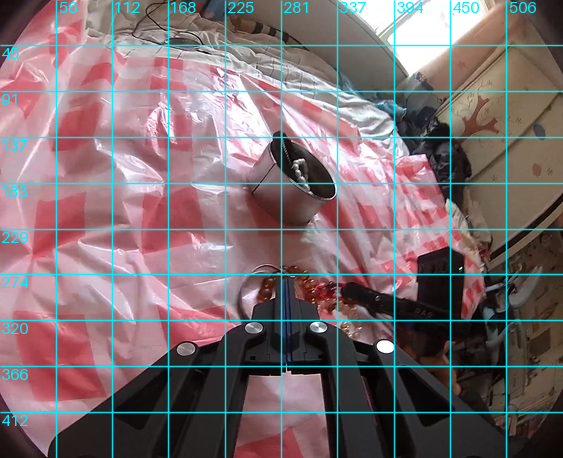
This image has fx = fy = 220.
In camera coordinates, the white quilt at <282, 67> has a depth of 582 mm.
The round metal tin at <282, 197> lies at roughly 221 mm from the camera.
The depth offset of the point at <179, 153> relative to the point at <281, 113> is -162 mm.
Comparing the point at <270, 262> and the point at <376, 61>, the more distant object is the point at <376, 61>.
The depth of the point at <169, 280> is 141 mm.
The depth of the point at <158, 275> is 139 mm.
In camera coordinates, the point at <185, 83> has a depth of 252 mm.
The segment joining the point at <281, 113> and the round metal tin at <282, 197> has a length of 224 mm.
